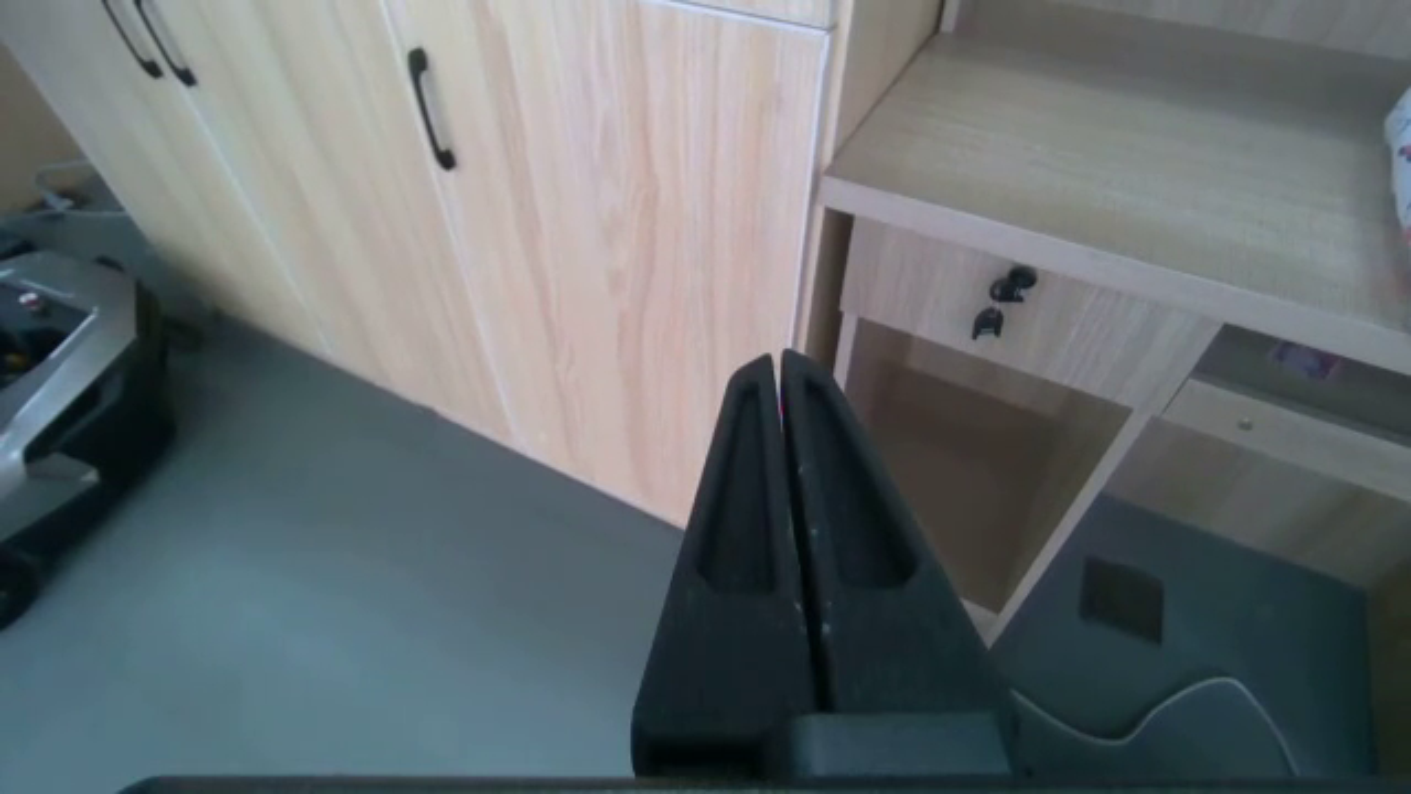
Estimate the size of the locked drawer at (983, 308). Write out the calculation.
Real size ≈ 25.4 cm
Edges: (847, 269), (1188, 368)
Apparent size = √((1188 − 847)² + (368 − 269)²) = 355 px
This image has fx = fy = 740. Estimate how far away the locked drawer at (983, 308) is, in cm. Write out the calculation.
Distance from the camera = focal length × real size / apparent size = 740 × 25.4 / 355 = 52.9 cm
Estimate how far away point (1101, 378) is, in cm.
56.1
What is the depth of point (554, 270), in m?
0.737
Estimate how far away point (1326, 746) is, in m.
0.854
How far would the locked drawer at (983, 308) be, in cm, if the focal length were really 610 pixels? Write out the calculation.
Distance from the camera = focal length × real size / apparent size = 610 × 25.4 / 355 = 43.6 cm
